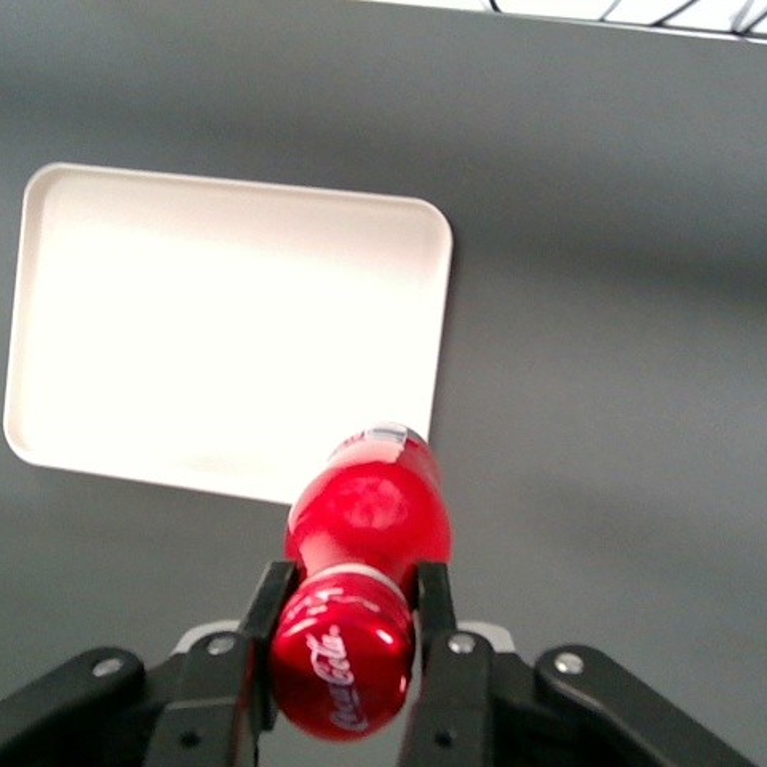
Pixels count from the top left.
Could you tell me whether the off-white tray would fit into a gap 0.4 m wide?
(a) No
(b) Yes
b

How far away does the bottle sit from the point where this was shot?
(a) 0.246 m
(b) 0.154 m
b

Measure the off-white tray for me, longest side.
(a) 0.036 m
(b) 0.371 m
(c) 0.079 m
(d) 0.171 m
b

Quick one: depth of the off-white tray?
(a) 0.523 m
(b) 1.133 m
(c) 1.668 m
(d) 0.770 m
a

